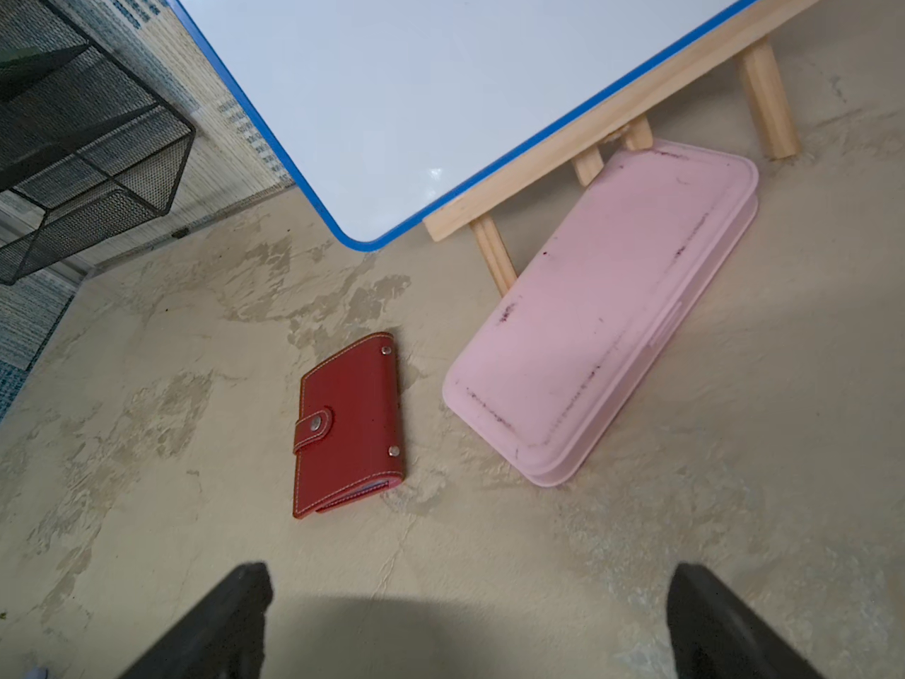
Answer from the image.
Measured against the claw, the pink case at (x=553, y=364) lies right.
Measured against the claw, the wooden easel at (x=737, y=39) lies right.
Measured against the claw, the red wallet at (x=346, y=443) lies left.
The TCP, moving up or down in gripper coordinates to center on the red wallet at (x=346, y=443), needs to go 12 cm down.
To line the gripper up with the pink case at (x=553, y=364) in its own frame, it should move 4 cm right and 4 cm down.
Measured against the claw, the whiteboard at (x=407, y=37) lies left.
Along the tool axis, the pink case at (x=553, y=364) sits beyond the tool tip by 16 cm.
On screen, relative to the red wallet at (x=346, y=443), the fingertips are lower.
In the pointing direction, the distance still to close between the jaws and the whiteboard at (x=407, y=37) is 21 cm.
